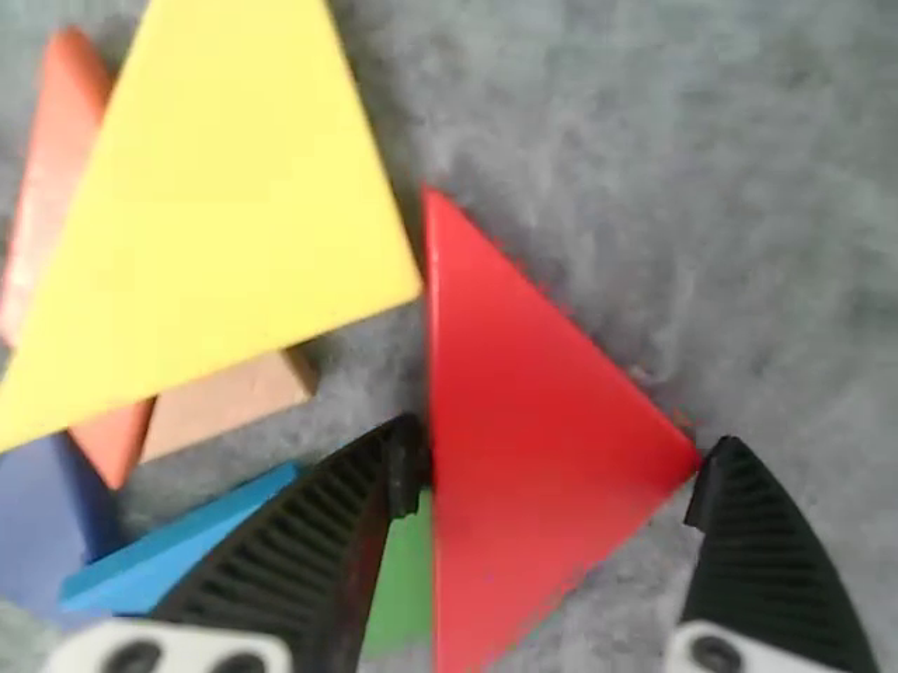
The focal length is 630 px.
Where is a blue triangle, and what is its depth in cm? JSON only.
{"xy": [184, 547], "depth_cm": 11.6}
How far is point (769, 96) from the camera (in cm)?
9.7
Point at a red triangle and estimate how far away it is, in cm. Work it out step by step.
Pixel: (519, 421)
Edge pixels: (429, 430), (673, 425)
Apparent size = √((673 − 429)² + (430 − 425)²) = 244 px
Real size ≈ 4.3 cm
Distance from the camera = focal length × real size / apparent size = 630 × 4.3 / 244 = 11.1 cm
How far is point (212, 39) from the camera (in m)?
0.082
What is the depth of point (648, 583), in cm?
13.3
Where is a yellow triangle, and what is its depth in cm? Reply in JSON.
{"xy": [226, 237], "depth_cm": 9.0}
